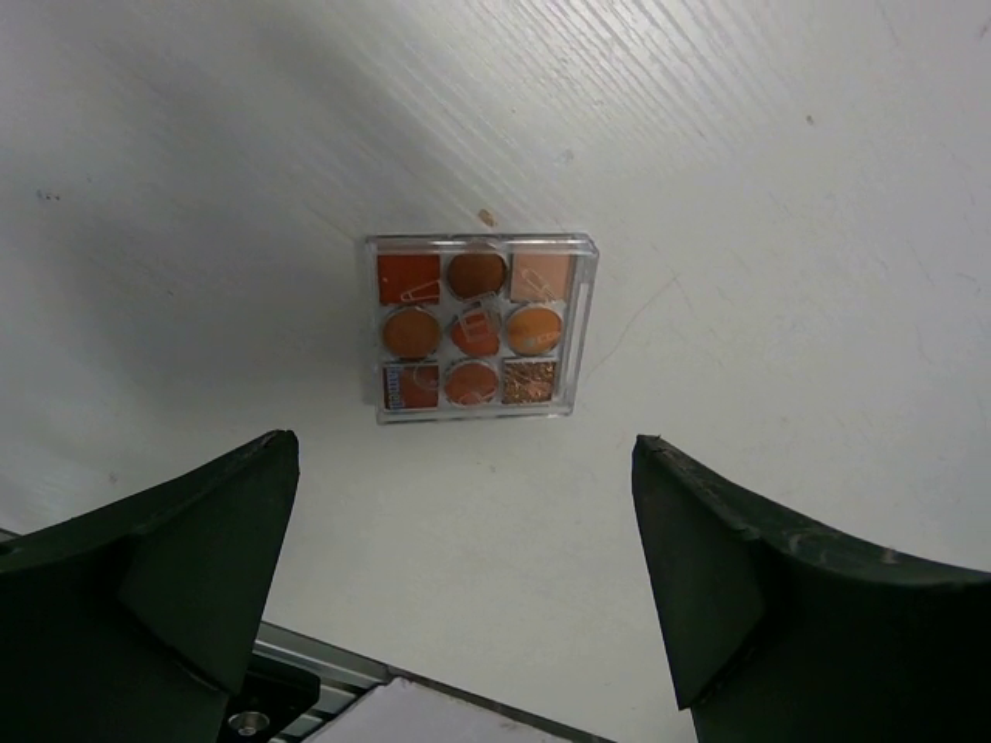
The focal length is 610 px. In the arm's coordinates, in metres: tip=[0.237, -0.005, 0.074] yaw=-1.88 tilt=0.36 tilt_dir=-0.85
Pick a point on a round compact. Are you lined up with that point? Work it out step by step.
Round compact: at (411, 332)
Going straight down, the gripper lands at: (434, 329)
Offset right in the picture ≈ -0.007 m
Offset up in the picture ≈ 0.000 m
Picture right, in the arm's axes = (cos(yaw), sin(yaw)) = (cos(-1.88), sin(-1.88)) = (-0.304, -0.953)
Picture up, in the arm's axes = (-sin(yaw), cos(yaw)) = (0.953, -0.304)
Move = offset right × picture right + offset up × picture up = -0.007 × (-0.304, -0.953) + 0.000 × (0.953, -0.304) = (0.002, 0.007) m
Target = tip + move = (0.237, -0.005) + (0.002, 0.007) = (0.239, 0.002) m
Length of the move = √(0.002² + 0.007²) = 0.007 m
Lined up (within 0.02 m)? 0.007 < 0.02, so yes
